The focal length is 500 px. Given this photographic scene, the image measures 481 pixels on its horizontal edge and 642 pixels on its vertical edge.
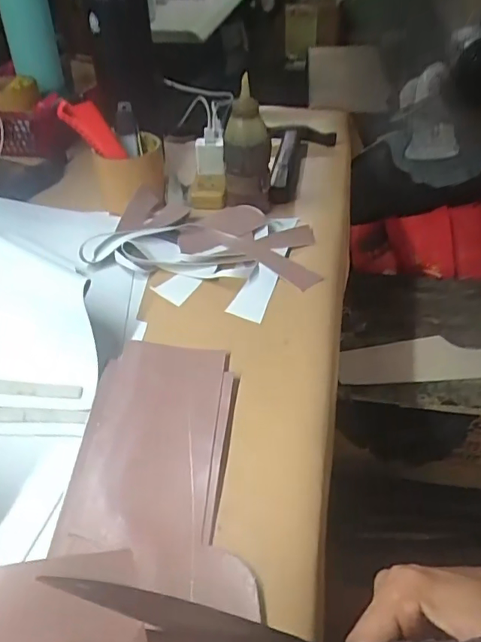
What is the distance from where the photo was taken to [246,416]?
0.390m

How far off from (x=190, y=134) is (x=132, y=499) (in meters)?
0.559

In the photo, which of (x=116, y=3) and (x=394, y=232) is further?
(x=394, y=232)

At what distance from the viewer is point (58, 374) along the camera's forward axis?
16.41 inches

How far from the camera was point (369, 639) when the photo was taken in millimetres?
243

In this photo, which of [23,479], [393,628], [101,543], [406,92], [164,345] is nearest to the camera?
[393,628]

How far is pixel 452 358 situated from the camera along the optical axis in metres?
0.629

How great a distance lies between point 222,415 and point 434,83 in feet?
2.090

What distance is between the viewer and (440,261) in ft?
2.733

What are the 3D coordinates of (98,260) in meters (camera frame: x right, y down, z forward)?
(-0.145, -0.062, 0.513)

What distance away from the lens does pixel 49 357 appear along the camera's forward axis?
426 millimetres

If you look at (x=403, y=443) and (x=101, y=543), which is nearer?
(x=101, y=543)

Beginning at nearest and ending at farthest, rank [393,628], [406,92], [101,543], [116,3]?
[393,628]
[101,543]
[116,3]
[406,92]

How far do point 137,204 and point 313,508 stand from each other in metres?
0.413

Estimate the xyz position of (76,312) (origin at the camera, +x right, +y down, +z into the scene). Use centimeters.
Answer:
(-13.7, -0.7, 41.9)

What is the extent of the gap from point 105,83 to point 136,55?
103 millimetres

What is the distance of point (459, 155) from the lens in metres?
0.805

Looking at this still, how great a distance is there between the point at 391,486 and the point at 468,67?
0.557 metres

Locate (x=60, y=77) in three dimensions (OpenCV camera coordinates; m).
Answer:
(-0.269, -0.364, 0.748)

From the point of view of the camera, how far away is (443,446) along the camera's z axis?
57.7 cm

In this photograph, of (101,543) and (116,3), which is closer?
(101,543)

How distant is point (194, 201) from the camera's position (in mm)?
593

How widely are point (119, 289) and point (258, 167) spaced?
0.668 ft
